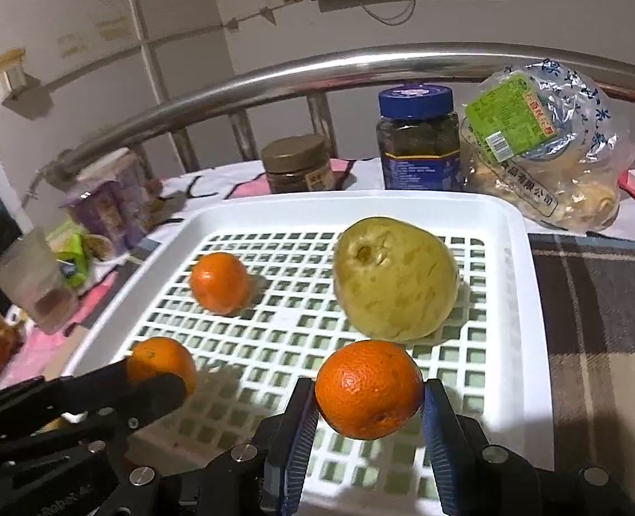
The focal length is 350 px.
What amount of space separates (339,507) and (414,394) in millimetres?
74

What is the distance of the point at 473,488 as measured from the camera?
0.058m

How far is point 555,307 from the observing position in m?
0.193

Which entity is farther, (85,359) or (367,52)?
(367,52)

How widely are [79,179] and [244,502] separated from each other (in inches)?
22.48

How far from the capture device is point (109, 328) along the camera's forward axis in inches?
9.77

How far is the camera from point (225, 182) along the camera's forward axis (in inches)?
20.00

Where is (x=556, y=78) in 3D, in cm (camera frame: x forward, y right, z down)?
(21.5, 19.3, -16.2)

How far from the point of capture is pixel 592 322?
0.174 m

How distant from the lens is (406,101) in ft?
0.814

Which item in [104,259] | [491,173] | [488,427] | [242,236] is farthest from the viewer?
[104,259]

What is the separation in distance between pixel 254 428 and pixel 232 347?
0.066 m

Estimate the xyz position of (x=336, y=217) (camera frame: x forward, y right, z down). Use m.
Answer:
(0.306, 0.016, -0.036)

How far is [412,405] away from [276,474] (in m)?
0.056

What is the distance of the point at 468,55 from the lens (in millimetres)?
367

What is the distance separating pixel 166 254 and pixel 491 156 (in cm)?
31.3

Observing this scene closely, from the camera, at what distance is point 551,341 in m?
0.175

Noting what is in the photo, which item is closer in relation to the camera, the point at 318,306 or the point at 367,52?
the point at 318,306

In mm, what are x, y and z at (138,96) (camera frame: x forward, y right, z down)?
(1053, -669, -599)

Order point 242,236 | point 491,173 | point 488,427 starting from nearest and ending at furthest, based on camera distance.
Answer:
1. point 488,427
2. point 491,173
3. point 242,236

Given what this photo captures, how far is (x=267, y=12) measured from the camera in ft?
4.276

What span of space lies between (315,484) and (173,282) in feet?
0.751

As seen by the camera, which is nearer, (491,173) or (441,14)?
(491,173)
